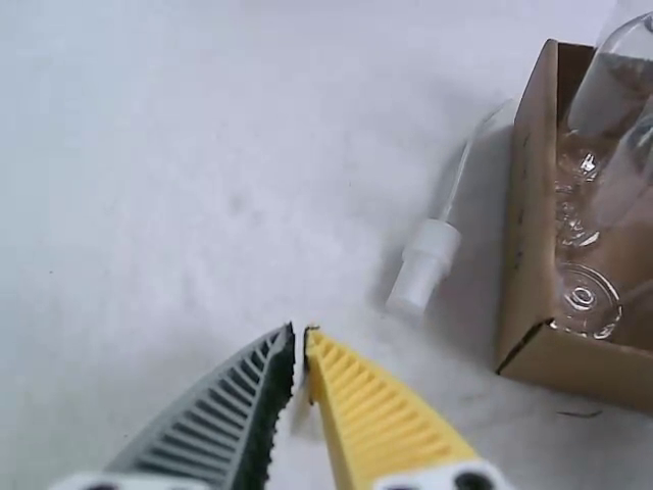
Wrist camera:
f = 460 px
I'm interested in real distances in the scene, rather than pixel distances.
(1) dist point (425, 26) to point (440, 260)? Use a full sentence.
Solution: Point (425, 26) and point (440, 260) sit about 0.187 meters from each other.
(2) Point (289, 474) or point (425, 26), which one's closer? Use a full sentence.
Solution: Depth-wise, of point (425, 26) and point (289, 474), the nearer is point (289, 474).
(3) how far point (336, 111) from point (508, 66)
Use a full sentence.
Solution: Between point (336, 111) and point (508, 66), the distance is 0.106 meters.
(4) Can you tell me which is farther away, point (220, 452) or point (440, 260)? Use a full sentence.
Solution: Between point (440, 260) and point (220, 452), the one that lies farther from the camera is point (440, 260).
